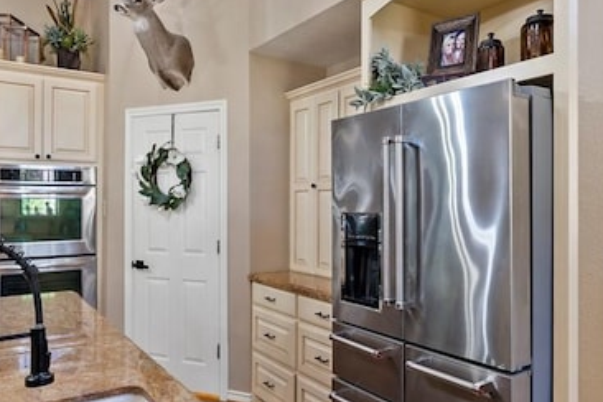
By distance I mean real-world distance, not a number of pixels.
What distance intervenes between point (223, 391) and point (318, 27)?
257cm

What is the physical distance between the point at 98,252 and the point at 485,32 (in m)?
3.29

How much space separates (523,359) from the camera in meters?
1.51

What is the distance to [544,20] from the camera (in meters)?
1.69

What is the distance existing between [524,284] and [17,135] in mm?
3756

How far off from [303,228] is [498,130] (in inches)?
82.5

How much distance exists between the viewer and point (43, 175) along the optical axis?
13.0ft

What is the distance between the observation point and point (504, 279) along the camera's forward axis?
58.3 inches

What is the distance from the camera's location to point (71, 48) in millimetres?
4123

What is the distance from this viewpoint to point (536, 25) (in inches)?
67.1

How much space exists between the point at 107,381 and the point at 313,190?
2.21 m

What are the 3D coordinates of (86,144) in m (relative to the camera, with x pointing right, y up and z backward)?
(-1.68, 0.45, -4.12)

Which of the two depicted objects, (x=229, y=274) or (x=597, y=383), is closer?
(x=597, y=383)

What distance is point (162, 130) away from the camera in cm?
386

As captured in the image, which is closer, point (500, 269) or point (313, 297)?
point (500, 269)

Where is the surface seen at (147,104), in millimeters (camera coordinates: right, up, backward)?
(-1146, 726, -3901)

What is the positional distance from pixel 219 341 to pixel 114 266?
1052 mm

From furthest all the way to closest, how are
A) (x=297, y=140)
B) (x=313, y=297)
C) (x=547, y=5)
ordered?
(x=297, y=140) → (x=313, y=297) → (x=547, y=5)

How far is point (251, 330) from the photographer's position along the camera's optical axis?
3.55m

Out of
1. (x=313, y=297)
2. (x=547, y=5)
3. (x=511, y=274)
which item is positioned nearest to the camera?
(x=511, y=274)

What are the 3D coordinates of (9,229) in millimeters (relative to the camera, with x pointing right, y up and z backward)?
(-2107, -211, -3841)

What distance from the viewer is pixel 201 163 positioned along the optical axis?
12.3 ft

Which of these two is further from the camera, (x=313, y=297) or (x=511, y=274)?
(x=313, y=297)
